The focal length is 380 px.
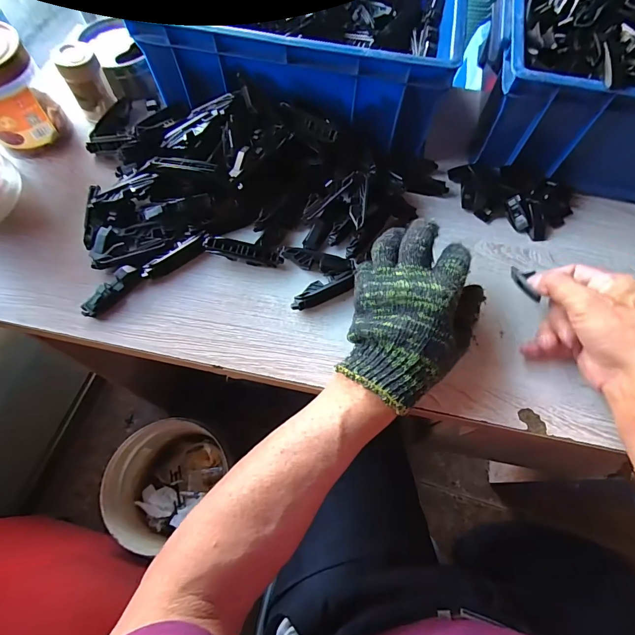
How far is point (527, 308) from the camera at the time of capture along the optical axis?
397 millimetres

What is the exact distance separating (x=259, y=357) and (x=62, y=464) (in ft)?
2.94

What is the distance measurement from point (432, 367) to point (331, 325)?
0.373 ft

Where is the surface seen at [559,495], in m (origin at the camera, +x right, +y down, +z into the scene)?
(0.616, 0.454, 0.965)

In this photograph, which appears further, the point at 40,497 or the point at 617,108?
the point at 40,497

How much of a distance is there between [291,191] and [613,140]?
34.2cm

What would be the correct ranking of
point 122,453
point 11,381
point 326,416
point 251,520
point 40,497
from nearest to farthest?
point 251,520
point 326,416
point 122,453
point 40,497
point 11,381

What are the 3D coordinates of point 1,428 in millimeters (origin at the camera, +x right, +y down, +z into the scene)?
(-902, 315, 1082)

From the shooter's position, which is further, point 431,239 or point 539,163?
point 539,163

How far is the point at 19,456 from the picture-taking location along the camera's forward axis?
1.11 meters

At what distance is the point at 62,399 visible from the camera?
126.8 centimetres

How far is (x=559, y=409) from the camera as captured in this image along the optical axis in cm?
35.8

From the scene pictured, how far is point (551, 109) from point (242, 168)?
31.4 cm

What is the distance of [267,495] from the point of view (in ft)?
0.94

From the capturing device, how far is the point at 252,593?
287 millimetres

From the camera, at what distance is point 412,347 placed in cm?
30.7

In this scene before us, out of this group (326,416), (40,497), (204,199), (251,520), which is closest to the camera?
(251,520)

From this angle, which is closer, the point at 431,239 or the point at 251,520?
the point at 251,520

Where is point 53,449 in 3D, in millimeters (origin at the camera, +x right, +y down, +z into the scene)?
(-663, 332, 954)

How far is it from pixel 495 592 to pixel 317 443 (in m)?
0.28

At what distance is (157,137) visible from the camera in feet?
1.38

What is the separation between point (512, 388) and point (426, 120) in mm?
301

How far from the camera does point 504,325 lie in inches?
15.36
